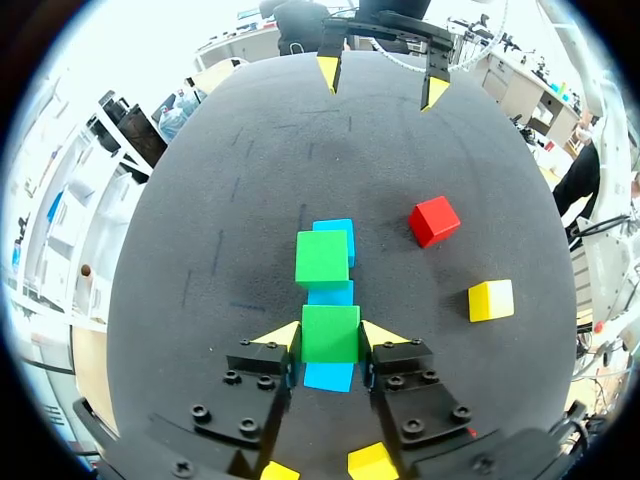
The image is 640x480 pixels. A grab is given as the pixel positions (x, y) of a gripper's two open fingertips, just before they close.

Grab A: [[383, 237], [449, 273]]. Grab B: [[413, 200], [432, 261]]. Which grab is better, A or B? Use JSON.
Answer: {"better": "B", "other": "slips"}

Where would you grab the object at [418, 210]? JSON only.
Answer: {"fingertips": [[396, 197], [465, 254]]}

